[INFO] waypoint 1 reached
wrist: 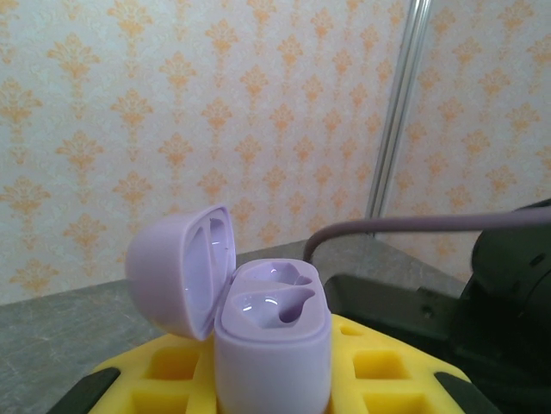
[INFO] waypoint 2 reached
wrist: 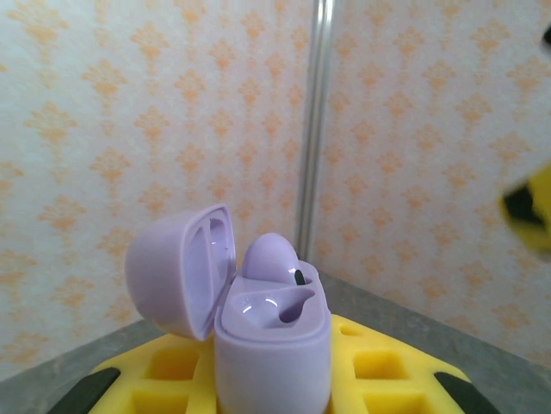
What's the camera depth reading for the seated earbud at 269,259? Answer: 76mm
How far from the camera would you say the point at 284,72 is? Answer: 739mm
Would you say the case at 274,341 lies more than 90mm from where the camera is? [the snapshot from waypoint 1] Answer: No
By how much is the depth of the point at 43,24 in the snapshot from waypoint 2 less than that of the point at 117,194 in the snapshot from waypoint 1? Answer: 126mm
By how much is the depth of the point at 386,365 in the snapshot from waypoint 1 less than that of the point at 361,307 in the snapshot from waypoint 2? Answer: 629mm
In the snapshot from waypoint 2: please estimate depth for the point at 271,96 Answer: 727mm
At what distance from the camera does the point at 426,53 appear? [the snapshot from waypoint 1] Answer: 785mm
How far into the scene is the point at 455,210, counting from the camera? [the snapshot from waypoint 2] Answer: 667mm
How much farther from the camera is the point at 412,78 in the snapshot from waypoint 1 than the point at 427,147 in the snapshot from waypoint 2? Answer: 131mm
